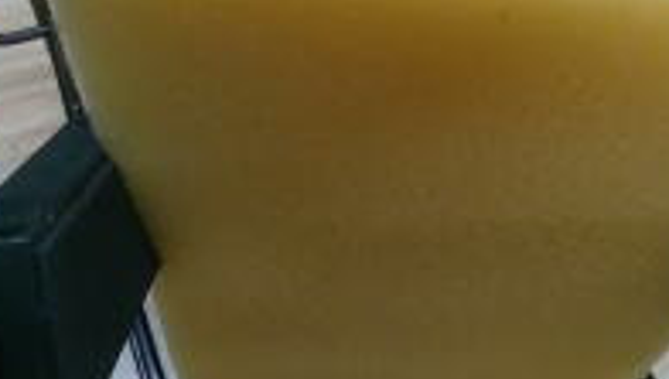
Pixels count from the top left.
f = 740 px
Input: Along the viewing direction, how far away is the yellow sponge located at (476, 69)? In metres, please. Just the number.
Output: 0.05
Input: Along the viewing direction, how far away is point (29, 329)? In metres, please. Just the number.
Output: 0.07
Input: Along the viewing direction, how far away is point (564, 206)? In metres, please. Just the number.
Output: 0.06
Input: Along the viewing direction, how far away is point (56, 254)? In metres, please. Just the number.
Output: 0.06
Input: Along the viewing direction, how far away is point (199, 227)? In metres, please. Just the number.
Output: 0.08
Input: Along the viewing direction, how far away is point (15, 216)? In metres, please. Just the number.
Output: 0.07
